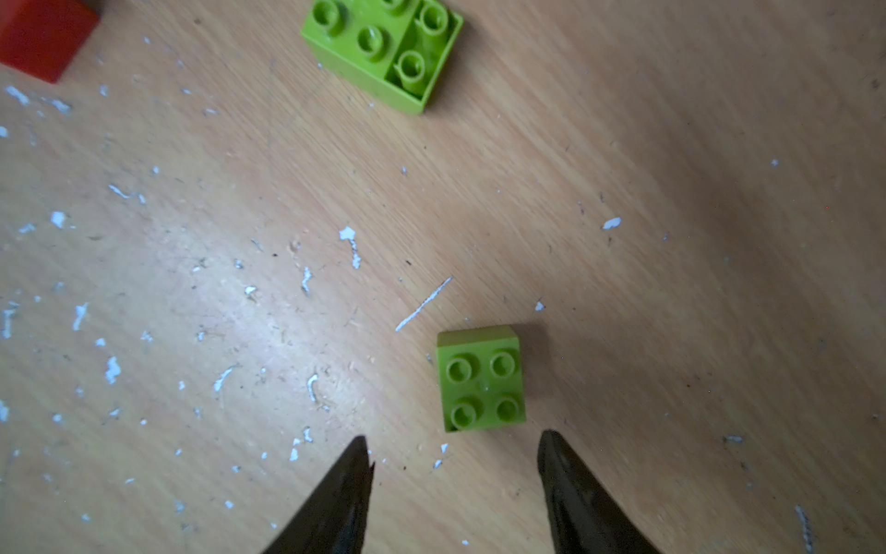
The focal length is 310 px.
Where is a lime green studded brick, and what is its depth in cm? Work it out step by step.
Position in the image: (478, 354)
Edges: (440, 382), (522, 374)
Size in the image = sqrt((522 - 440)**2 + (382 - 374)**2) = 82 px
Physical size ~ 3.1 cm
Distance = focal length * physical size / size in the image = 310 * 3.1 / 82 = 11.7 cm
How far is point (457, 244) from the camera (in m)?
0.132
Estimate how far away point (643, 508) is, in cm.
14.4
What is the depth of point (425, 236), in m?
0.131
